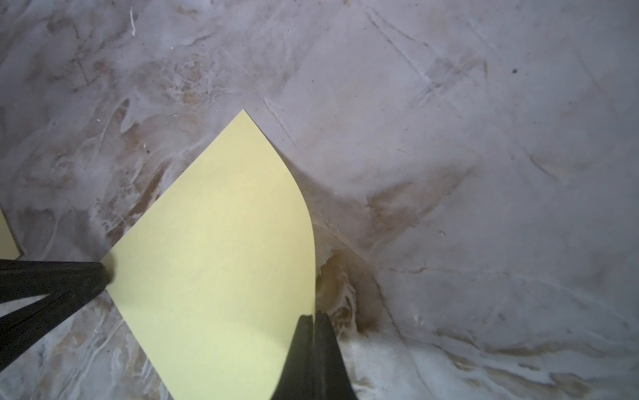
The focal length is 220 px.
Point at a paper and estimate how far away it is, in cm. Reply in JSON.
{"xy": [211, 289], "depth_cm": 13.4}
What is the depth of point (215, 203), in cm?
13.4
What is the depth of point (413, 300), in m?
0.12
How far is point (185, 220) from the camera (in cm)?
13.8
